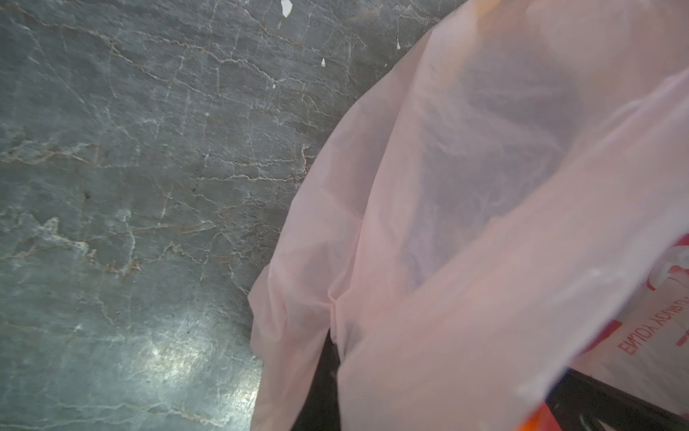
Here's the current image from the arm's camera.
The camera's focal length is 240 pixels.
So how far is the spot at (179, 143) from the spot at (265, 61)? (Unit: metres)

~0.060 metres

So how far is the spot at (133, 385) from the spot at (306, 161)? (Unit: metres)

~0.124 metres

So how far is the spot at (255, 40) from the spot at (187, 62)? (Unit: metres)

~0.036 metres

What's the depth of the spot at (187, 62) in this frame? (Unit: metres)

~0.120 metres

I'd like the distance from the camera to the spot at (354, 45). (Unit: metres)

~0.147 metres

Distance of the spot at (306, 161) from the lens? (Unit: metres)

~0.134 metres

